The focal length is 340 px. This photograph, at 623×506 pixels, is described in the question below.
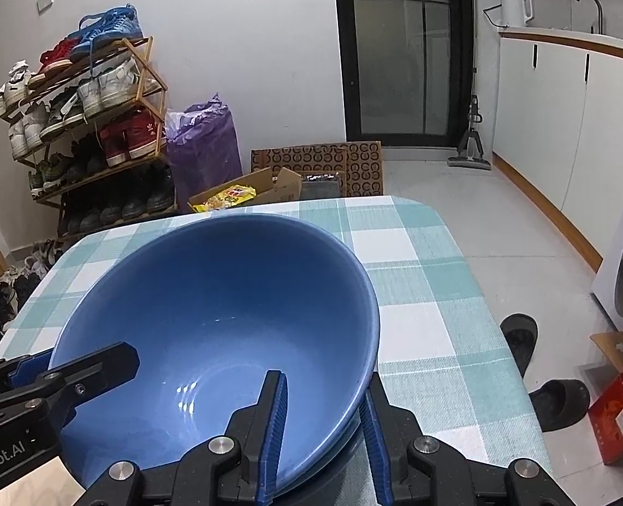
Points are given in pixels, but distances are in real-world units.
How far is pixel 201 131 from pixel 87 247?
509 millimetres

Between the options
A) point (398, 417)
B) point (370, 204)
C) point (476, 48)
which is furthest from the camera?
point (476, 48)

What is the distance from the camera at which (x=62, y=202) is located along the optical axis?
122.6 cm

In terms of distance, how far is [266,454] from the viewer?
0.072 meters

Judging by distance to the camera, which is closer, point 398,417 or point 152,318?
point 398,417

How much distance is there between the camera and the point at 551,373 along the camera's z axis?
0.685m

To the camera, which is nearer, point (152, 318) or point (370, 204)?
point (152, 318)

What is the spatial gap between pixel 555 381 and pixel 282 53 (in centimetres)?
131.0

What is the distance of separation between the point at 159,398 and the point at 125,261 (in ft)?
0.290

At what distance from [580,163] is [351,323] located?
142.2 cm

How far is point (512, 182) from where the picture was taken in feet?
5.364

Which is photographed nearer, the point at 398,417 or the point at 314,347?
the point at 398,417

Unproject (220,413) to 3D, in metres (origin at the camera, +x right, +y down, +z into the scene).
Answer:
(-0.056, 0.095, 0.181)

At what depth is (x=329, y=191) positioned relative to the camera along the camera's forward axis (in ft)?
3.953

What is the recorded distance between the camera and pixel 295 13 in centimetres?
96.3

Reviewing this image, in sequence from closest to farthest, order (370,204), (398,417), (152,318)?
(398,417), (152,318), (370,204)

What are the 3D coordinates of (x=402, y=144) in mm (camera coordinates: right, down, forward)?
(538, -663, 1899)

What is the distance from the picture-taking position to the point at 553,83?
105.6 cm

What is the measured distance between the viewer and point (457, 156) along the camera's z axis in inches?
73.54

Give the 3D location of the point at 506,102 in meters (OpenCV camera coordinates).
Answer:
(1.077, -0.899, 1.531)

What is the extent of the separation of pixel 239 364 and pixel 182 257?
0.077 m

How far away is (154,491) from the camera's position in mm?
58

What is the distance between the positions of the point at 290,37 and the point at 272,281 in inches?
44.94
